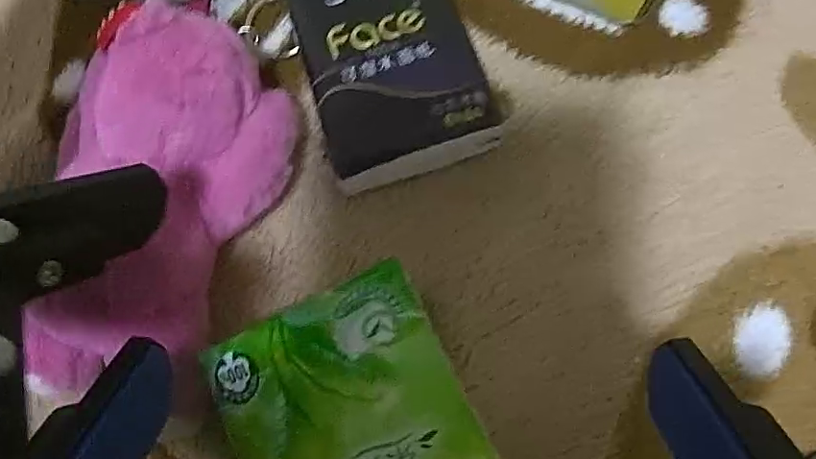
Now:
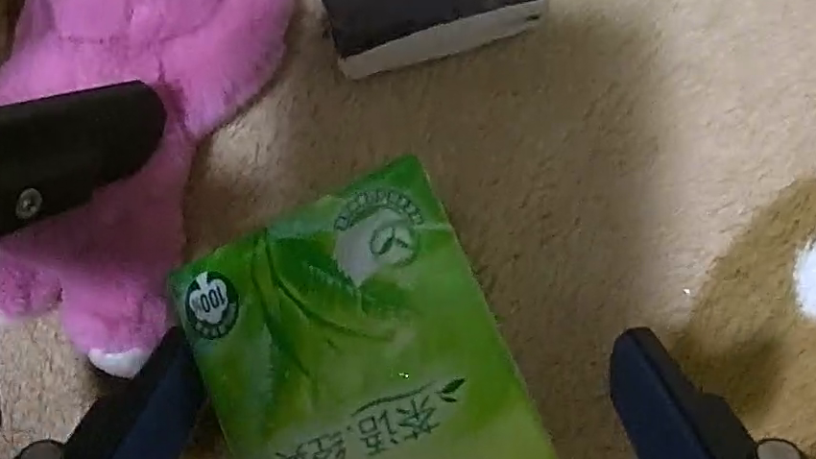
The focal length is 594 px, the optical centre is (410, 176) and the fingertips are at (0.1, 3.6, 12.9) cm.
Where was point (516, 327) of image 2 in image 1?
[486, 395]
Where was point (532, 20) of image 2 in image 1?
[494, 141]
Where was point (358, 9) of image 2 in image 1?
[351, 139]
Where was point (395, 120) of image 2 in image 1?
[383, 228]
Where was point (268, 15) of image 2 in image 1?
[277, 141]
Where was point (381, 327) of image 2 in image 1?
[372, 392]
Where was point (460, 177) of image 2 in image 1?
[438, 273]
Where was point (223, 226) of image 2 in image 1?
[244, 316]
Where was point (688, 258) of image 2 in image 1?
[637, 331]
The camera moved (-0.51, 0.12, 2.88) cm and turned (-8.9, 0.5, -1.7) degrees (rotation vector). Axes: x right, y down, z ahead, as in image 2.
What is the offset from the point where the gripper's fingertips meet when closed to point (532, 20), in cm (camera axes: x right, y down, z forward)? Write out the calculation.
In image 1: (494, 141)
Lens distortion: too large to triangulate
Estimated depth ≈ 12.7 cm
Right of the camera ≈ 2.7 cm
Down from the camera ≈ -3.5 cm
From the fingertips = (right, down, depth) − fingertips = (2.7, -3.5, 12.7) − (0.1, 3.6, 12.9) = (2.6, -7.1, -0.2) cm
Is that point where the fingertips would close? no
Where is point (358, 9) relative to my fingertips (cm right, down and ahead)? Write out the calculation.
In image 1: (351, 139)
Lens distortion: too large to triangulate
Estimated depth ≈ 11.8 cm
Right of the camera = (x − centre x) × depth ÷ focal length = (358 − 410) × 11.8 ÷ 594 = -1.0 cm
Down from the camera = (y − centre y) × depth ÷ focal length = (9 − 176) × 11.8 ÷ 594 = -3.3 cm
From the fingertips = (right, down, depth) − fingertips = (-1.0, -3.3, 11.8) − (0.1, 3.6, 12.9) = (-1.1, -6.9, -1.1) cm
Is that point where the fingertips would close? no
